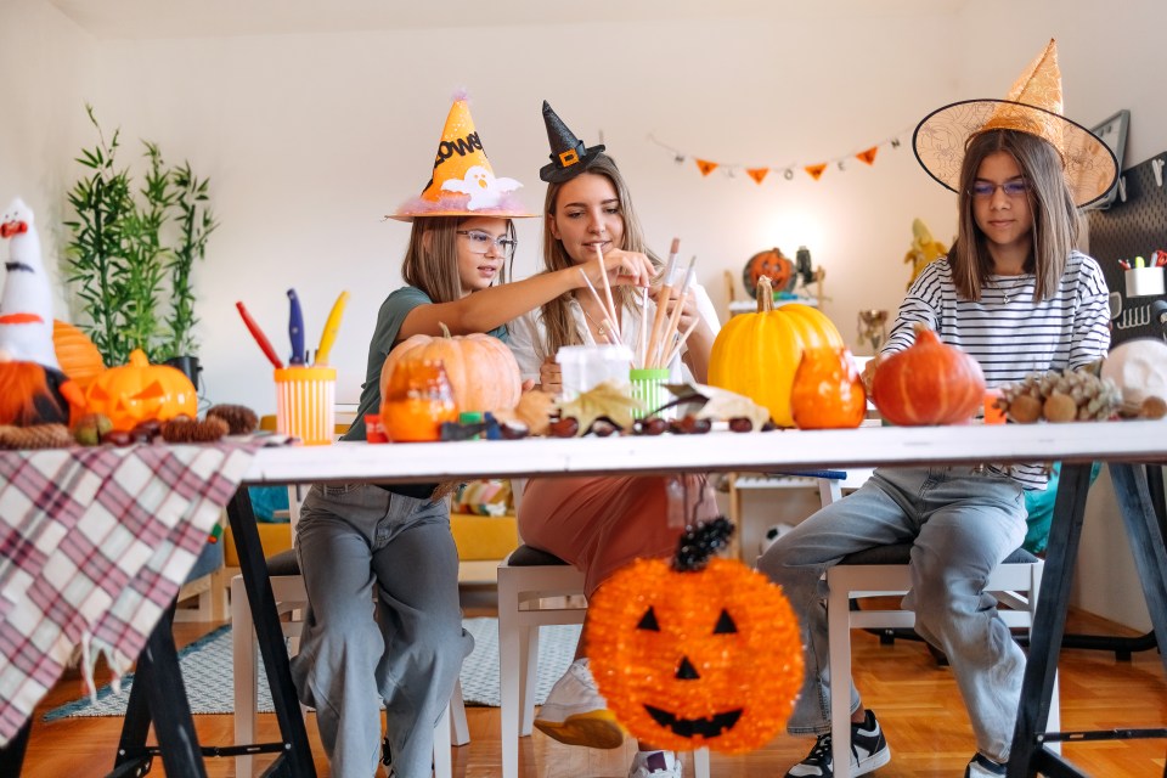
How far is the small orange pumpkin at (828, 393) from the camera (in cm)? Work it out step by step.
Edge pixels: (828, 347), (828, 429)
Physical size across the line of sight ≈ 9.0 cm
Size in the image = 429 - 347 = 82 px
Focal length ≈ 1040 px
Distance = focal length * physical size / size in the image = 1040 * 9.0 / 82 = 114.1 cm
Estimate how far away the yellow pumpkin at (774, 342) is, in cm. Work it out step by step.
Edge pixels: (771, 280), (708, 383)
Physical size across the line of sight ≈ 15.0 cm
Size in the image = sqrt((771 - 708)^2 + (383 - 280)^2) = 121 px
Distance = focal length * physical size / size in the image = 1040 * 15.0 / 121 = 128.9 cm
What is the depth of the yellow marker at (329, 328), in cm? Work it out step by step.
Edge pixels: (344, 290), (318, 366)
Physical size across the line of sight ≈ 9.7 cm
Size in the image = sqrt((344 - 318)^2 + (366 - 290)^2) = 80 px
Distance = focal length * physical size / size in the image = 1040 * 9.7 / 80 = 126.1 cm
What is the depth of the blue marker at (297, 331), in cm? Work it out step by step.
Edge pixels: (294, 288), (297, 364)
Physical size across the line of sight ≈ 9.2 cm
Size in the image = sqrt((297 - 294)^2 + (364 - 288)^2) = 76 px
Distance = focal length * physical size / size in the image = 1040 * 9.2 / 76 = 125.9 cm
